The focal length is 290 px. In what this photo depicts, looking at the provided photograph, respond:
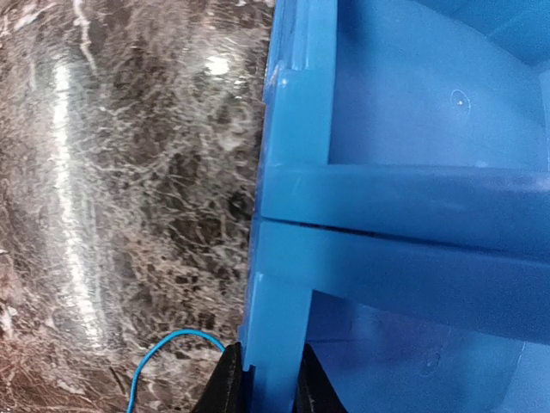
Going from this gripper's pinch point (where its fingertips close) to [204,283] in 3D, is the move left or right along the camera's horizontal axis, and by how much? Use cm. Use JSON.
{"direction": "left", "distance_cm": 2.7}

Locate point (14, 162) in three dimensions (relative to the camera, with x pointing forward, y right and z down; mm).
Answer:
(104, -121, -22)

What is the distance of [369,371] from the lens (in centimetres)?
13.2

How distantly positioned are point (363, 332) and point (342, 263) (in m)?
0.099

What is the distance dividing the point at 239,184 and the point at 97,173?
0.206ft

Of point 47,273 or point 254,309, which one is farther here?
point 47,273

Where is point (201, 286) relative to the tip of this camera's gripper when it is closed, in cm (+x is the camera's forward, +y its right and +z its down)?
(2.7, -2.8, -1.8)

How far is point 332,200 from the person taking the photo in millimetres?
53

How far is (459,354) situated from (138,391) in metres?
0.186

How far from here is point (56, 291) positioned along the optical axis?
0.357 ft

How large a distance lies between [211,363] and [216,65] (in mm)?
135

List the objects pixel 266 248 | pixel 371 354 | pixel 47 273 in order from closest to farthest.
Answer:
pixel 266 248, pixel 47 273, pixel 371 354

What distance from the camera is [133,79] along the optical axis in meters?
0.114

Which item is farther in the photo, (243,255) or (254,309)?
(243,255)

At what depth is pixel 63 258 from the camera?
110 millimetres

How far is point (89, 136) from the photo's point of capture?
112 mm

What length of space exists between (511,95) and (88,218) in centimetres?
26.6

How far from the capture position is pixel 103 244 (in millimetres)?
113

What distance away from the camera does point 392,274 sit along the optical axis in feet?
0.146

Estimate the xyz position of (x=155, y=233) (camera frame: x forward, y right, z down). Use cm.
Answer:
(11.7, -4.7, 1.1)

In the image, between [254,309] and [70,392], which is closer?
[254,309]

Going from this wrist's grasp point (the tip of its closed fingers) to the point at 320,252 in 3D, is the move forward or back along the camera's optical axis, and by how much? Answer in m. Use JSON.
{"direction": "back", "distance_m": 0.038}

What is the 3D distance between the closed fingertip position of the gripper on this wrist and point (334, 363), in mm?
51

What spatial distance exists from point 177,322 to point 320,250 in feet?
0.298

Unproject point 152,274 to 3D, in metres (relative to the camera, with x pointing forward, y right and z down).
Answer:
(0.117, -0.049, 0.029)

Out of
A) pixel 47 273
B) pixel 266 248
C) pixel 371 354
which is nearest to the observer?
pixel 266 248

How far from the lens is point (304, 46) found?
0.227 feet
